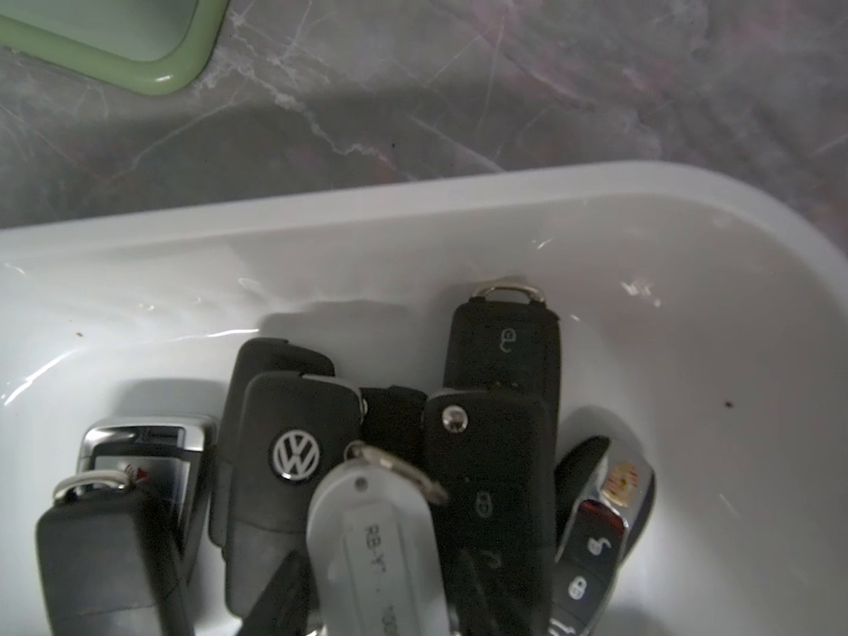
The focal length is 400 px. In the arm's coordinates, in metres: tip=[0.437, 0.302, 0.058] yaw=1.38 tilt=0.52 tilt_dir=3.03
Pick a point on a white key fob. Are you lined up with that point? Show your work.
White key fob: at (376, 566)
Spot straight below the gripper: (371, 574)
Gap right in the picture ≈ 0.001 m
Gap up in the picture ≈ 0.008 m
Picture right, in the arm's axes = (cos(yaw), sin(yaw)) = (cos(1.38), sin(1.38)) = (0.190, 0.982)
Picture up, in the arm's axes = (-sin(yaw), cos(yaw)) = (-0.982, 0.190)
Move = gap right × picture right + gap up × picture up = 0.001 × (0.190, 0.982) + 0.008 × (-0.982, 0.190) = (-0.008, 0.003) m
New position = tip + move = (0.437, 0.302) + (-0.008, 0.003) = (0.429, 0.305) m
Distance to move = √((-0.008)² + 0.003²) = 0.009 m
Lined up (within 0.02 m)? 0.009 < 0.02, so yes
